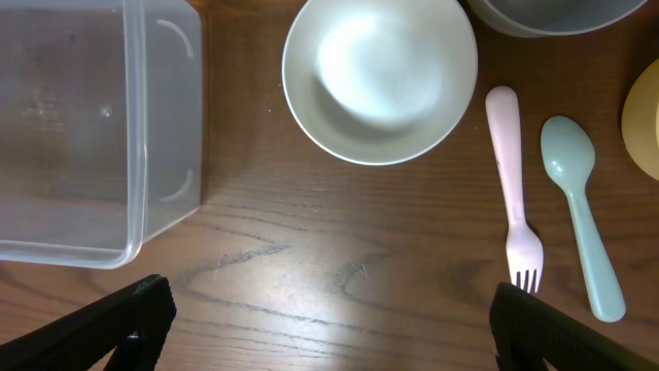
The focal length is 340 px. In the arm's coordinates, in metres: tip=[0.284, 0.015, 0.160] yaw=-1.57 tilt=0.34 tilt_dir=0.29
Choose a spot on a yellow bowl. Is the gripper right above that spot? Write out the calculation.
Yellow bowl: at (642, 104)
Going straight down, the gripper lands at: (349, 205)
Error right in the image ≈ 0.186 m
Error up in the image ≈ 0.073 m
Image right, in the arm's axes = (cos(yaw), sin(yaw)) = (cos(-1.57), sin(-1.57)) = (0.001, -1.000)
Image up, in the arm's axes = (-sin(yaw), cos(yaw)) = (1.000, 0.001)
Move = error right × image right + error up × image up = 0.186 × (0.001, -1.000) + 0.073 × (1.000, 0.001) = (0.073, -0.186) m
Target = tip + move = (0.284, 0.015) + (0.073, -0.186) = (0.357, -0.171) m
Length of the move = √(0.073² + (-0.186)²) = 0.200 m
Lined up (within 0.02 m)? 0.200 ≥ 0.02, so no
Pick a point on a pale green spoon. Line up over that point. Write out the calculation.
Pale green spoon: at (568, 150)
Going straight down, the gripper lands at: (349, 205)
Error right in the image ≈ 0.155 m
Error up in the image ≈ 0.044 m
Image right, in the arm's axes = (cos(yaw), sin(yaw)) = (cos(-1.57), sin(-1.57)) = (0.001, -1.000)
Image up, in the arm's axes = (-sin(yaw), cos(yaw)) = (1.000, 0.001)
Move = error right × image right + error up × image up = 0.155 × (0.001, -1.000) + 0.044 × (1.000, 0.001) = (0.044, -0.155) m
Target = tip + move = (0.284, 0.015) + (0.044, -0.155) = (0.328, -0.140) m
Length of the move = √(0.044² + (-0.155)²) = 0.161 m
Lined up before the move (within 0.02 m)? 0.161 ≥ 0.02, so no
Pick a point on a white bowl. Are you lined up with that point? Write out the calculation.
White bowl: at (378, 70)
Going straight down, the gripper lands at: (349, 205)
Error right in the image ≈ 0.021 m
Error up in the image ≈ 0.102 m
Image right, in the arm's axes = (cos(yaw), sin(yaw)) = (cos(-1.57), sin(-1.57)) = (0.001, -1.000)
Image up, in the arm's axes = (-sin(yaw), cos(yaw)) = (1.000, 0.001)
Move = error right × image right + error up × image up = 0.021 × (0.001, -1.000) + 0.102 × (1.000, 0.001) = (0.102, -0.021) m
Target = tip + move = (0.284, 0.015) + (0.102, -0.021) = (0.386, -0.006) m
Length of the move = √(0.102² + (-0.021)²) = 0.104 m
Lined up (within 0.02 m)? 0.104 ≥ 0.02, so no
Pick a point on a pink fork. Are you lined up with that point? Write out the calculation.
Pink fork: at (501, 107)
Going straight down, the gripper lands at: (349, 205)
Error right in the image ≈ 0.108 m
Error up in the image ≈ 0.074 m
Image right, in the arm's axes = (cos(yaw), sin(yaw)) = (cos(-1.57), sin(-1.57)) = (0.001, -1.000)
Image up, in the arm's axes = (-sin(yaw), cos(yaw)) = (1.000, 0.001)
Move = error right × image right + error up × image up = 0.108 × (0.001, -1.000) + 0.074 × (1.000, 0.001) = (0.074, -0.108) m
Target = tip + move = (0.284, 0.015) + (0.074, -0.108) = (0.358, -0.093) m
Length of the move = √(0.074² + (-0.108)²) = 0.131 m
Lined up (within 0.02 m)? 0.131 ≥ 0.02, so no
